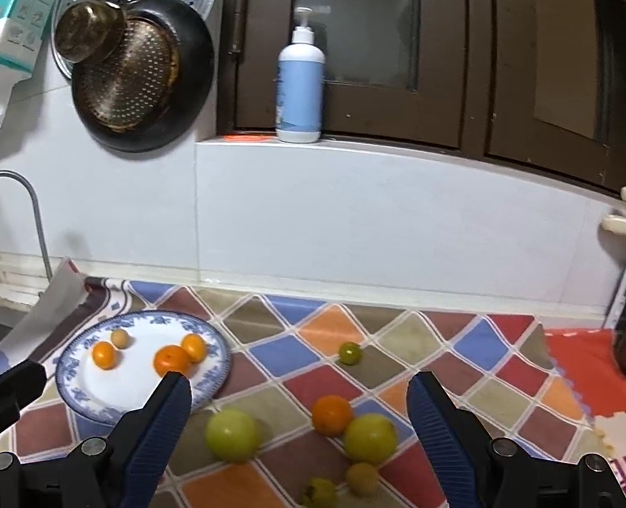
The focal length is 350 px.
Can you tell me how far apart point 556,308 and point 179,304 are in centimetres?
60.8

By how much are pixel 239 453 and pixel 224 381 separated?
12.0cm

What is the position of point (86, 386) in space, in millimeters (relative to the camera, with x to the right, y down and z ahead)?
(-255, 146, 315)

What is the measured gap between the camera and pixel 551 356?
1.416 ft

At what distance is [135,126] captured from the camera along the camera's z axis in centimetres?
39.0

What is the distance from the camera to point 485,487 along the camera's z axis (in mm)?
59

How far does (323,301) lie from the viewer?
0.475 m

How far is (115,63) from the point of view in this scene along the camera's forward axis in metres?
0.350

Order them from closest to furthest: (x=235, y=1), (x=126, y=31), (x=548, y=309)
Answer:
(x=126, y=31)
(x=235, y=1)
(x=548, y=309)

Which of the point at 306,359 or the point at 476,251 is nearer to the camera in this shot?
the point at 306,359

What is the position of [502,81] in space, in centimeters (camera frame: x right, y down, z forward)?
(28.9, -26.9, 43.4)

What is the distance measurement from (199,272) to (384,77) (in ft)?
1.303

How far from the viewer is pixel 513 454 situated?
0.213 ft

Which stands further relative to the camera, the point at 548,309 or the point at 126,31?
the point at 548,309

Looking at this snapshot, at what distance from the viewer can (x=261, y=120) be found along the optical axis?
48.3 centimetres

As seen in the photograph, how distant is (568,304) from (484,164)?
0.931ft

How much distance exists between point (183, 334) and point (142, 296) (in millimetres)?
107

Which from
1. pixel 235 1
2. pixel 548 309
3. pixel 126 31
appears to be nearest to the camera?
pixel 126 31

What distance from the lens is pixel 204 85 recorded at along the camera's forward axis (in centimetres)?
39.4

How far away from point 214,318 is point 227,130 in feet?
0.905

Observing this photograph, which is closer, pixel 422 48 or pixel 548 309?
pixel 422 48

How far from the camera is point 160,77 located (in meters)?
0.359

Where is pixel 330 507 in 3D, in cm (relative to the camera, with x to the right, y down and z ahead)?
(1.6, 19.8, 22.3)
